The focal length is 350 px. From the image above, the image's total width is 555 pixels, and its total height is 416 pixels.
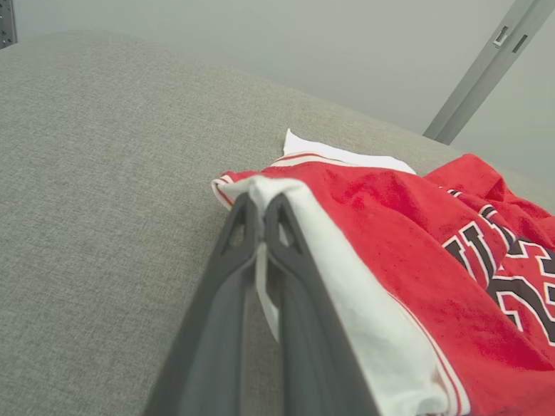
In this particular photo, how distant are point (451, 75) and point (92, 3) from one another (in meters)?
0.746

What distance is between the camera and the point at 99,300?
0.173m

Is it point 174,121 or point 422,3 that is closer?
point 174,121

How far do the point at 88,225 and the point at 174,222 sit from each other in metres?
0.050

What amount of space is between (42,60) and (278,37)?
0.481m

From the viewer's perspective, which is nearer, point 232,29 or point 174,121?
point 174,121

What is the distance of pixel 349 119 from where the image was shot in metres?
0.418

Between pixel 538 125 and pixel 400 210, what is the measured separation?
0.729 meters

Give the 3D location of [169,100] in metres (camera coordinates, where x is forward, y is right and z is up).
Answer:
(0.313, -0.100, 0.100)

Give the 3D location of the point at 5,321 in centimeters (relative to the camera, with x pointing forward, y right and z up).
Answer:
(15.2, -12.6, -5.3)

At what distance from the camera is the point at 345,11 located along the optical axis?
2.107ft

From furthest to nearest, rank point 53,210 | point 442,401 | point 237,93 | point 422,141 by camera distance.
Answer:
point 422,141, point 237,93, point 53,210, point 442,401

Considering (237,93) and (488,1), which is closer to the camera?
(237,93)

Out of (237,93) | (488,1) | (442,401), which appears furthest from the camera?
(488,1)

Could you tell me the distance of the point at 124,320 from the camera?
17.1 centimetres

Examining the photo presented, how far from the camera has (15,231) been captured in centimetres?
18.0

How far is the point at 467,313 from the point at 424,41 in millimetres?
625

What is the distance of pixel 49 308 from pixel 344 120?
1.145 feet

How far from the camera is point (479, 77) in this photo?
70.5cm

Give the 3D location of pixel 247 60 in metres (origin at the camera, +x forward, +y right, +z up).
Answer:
(0.715, -0.063, 0.312)

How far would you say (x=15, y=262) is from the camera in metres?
0.169

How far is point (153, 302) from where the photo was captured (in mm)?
182

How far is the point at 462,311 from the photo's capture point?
0.200 metres
